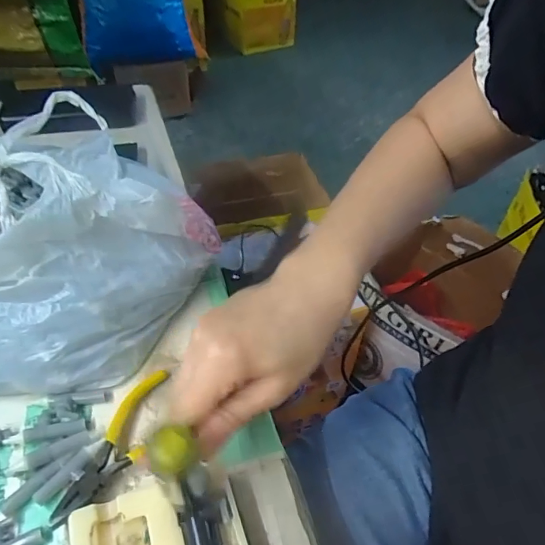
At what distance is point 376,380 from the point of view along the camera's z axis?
0.863 meters

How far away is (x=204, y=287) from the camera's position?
377mm

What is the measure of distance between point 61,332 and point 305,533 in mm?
198

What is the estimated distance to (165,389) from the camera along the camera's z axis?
316 millimetres

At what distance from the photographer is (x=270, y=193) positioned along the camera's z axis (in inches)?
42.10

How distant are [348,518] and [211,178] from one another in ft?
2.614

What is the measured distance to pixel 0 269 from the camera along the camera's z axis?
0.272 m

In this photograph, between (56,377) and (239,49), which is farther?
(239,49)

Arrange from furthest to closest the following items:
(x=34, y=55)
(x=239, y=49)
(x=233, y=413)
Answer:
(x=239, y=49) > (x=34, y=55) > (x=233, y=413)

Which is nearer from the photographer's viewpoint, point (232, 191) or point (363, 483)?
point (363, 483)

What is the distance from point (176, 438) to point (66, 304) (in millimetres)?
134

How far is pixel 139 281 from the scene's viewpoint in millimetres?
319

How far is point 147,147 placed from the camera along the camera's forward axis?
0.519 m

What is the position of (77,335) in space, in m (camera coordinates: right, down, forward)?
(-0.131, 0.042, 0.294)

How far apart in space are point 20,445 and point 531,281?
32.2cm

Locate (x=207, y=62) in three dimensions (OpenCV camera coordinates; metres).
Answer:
(-0.309, -0.980, 2.131)

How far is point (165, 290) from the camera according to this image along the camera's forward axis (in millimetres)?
332

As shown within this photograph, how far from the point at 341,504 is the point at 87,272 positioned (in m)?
0.240

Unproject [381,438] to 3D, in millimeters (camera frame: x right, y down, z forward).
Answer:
(84, 129, 342)

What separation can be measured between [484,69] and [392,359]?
64.8 centimetres

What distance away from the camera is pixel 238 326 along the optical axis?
23.3cm

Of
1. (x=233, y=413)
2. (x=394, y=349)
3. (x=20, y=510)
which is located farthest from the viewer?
(x=394, y=349)

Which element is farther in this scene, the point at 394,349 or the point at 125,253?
the point at 394,349
